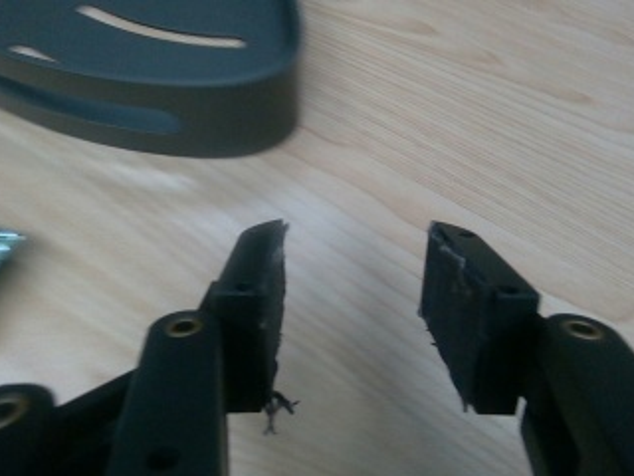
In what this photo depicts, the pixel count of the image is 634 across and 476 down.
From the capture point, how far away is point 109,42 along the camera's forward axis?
21.0 centimetres

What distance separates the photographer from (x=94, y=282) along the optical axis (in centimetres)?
15.5

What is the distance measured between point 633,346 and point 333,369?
0.363 feet

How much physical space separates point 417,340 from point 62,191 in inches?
5.90

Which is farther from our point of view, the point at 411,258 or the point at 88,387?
the point at 411,258

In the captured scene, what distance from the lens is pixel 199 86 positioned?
14.9 centimetres

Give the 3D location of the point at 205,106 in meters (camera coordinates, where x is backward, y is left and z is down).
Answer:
(-0.158, 0.041, -0.049)

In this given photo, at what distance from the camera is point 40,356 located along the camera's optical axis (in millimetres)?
142

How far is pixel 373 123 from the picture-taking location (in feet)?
0.649

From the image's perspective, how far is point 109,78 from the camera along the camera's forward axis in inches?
5.85

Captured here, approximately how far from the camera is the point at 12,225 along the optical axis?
164mm

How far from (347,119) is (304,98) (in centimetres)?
2.4

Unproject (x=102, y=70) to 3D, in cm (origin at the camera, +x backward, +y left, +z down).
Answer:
(-20.0, 10.1, -7.9)

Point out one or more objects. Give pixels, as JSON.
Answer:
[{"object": "tray", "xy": [119, 68]}]

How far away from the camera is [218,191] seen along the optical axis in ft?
0.578

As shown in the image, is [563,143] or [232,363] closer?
[232,363]

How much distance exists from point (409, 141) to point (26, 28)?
0.642 feet
